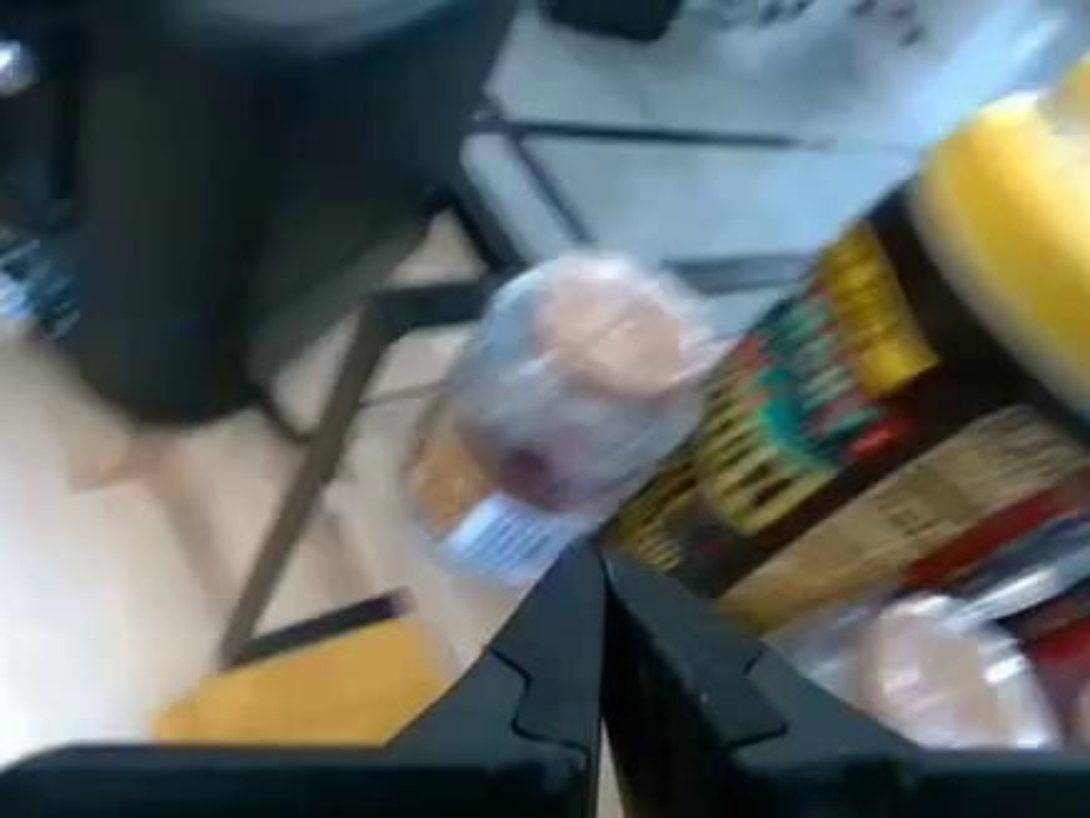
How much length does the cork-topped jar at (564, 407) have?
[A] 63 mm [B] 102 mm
A
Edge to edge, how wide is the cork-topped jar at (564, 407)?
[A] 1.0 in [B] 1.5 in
B
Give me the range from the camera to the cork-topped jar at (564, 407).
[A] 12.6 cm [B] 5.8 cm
A
